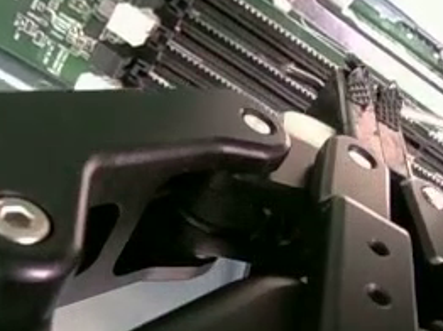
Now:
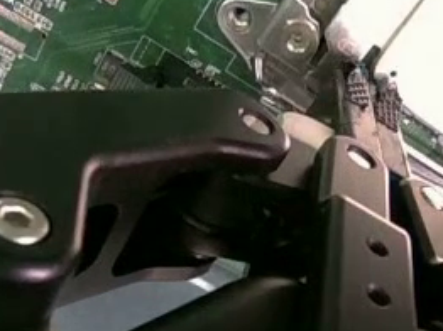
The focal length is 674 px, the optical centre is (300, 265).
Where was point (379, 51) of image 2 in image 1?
out of view
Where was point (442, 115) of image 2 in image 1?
out of view
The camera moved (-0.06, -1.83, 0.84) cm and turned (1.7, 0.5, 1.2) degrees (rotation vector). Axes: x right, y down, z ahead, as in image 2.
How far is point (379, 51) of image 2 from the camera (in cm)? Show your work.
In image 1: out of view, so can't triangulate
Estimated depth ≈ 14.2 cm
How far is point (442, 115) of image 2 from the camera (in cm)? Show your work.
In image 1: out of view, so can't triangulate
Estimated depth ≈ 15.1 cm
